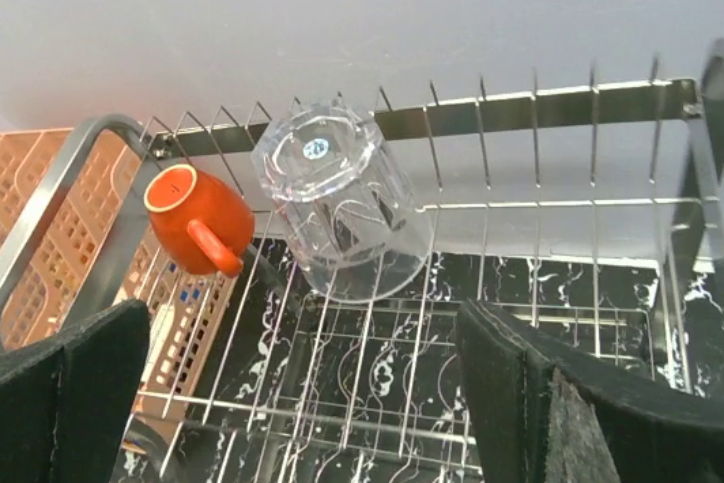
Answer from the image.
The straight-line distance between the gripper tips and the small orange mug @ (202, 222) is 200 mm.
